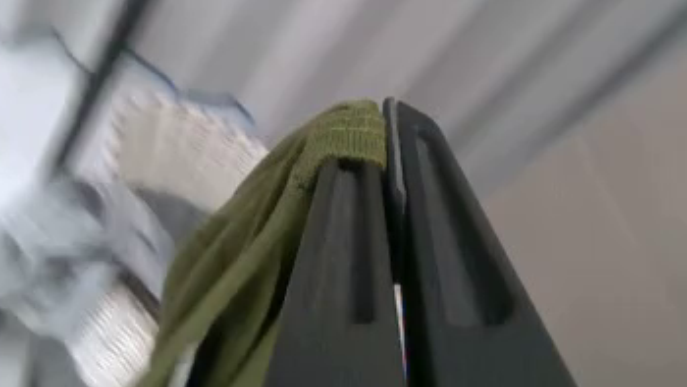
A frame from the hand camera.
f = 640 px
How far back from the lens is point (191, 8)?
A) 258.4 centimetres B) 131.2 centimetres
B
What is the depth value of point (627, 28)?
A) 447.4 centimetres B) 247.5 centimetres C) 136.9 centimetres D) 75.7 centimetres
C
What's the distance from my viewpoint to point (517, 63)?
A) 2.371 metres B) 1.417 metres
B
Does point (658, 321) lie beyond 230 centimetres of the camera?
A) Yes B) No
B
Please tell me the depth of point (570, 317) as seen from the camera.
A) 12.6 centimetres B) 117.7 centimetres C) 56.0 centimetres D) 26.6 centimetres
B
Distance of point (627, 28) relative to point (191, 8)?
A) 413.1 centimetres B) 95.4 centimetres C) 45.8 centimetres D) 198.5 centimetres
B
